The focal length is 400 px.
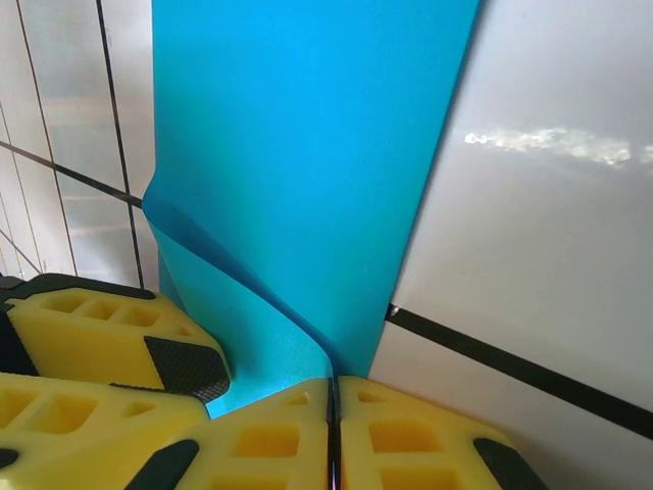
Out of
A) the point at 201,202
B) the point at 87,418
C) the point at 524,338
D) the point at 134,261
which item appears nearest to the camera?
the point at 524,338

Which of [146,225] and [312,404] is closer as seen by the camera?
[312,404]

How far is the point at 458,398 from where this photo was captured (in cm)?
7.3

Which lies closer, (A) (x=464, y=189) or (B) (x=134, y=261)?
(A) (x=464, y=189)

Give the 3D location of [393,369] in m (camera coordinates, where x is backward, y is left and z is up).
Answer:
(-0.082, -0.014, -0.024)

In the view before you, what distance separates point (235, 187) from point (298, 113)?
0.100ft

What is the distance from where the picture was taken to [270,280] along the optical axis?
10.3cm

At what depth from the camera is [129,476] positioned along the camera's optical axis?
8.5cm

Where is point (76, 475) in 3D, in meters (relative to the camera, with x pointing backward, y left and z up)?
(-0.077, 0.049, -0.044)

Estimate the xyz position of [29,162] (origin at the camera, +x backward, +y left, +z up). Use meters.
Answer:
(-0.258, 0.192, 0.056)

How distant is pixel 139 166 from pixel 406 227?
4.37 inches

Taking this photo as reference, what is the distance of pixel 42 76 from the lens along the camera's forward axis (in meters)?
0.20

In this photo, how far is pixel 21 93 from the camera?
0.749 ft

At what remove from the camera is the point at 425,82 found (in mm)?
62

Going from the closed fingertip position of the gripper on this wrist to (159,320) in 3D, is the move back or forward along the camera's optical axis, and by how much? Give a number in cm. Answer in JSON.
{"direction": "forward", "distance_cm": 3.2}

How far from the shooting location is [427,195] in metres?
0.07

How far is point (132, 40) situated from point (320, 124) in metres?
0.09

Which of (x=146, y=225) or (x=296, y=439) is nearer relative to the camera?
(x=296, y=439)

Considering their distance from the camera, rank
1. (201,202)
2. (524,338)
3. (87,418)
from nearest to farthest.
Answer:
(524,338) → (87,418) → (201,202)

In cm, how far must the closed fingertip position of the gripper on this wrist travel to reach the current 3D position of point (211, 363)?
4.4

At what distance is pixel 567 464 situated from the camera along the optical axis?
0.202ft

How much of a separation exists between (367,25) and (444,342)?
0.06m

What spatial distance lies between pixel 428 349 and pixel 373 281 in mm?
16

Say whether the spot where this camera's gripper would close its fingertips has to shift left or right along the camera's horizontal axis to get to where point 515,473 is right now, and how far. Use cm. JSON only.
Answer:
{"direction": "right", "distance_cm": 2.4}

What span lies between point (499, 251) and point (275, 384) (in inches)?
2.92

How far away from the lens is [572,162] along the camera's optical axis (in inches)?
2.02

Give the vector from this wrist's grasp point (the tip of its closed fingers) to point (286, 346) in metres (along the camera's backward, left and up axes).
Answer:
(-0.011, 0.012, 0.009)
